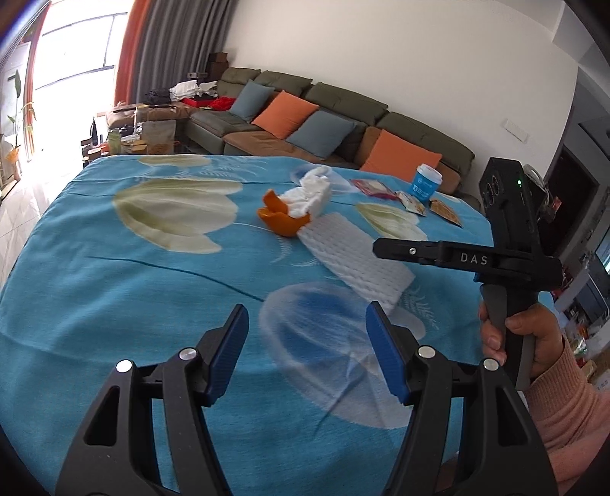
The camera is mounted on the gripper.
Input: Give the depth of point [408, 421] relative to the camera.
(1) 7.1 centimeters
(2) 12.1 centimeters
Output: 2
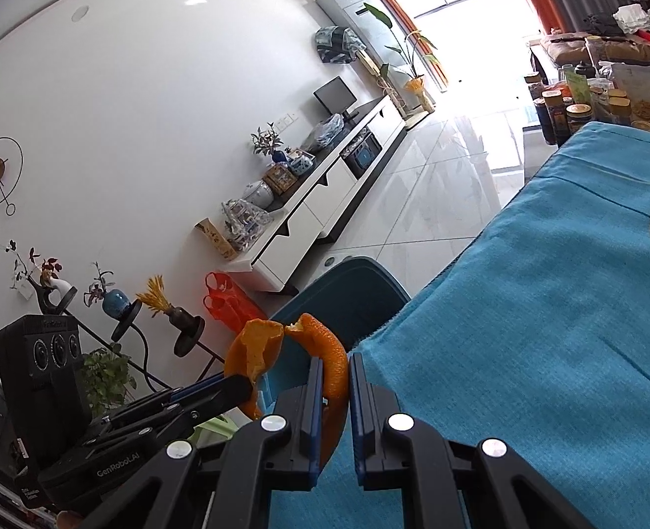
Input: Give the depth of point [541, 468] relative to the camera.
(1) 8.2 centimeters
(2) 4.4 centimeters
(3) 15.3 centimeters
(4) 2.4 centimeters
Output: 1
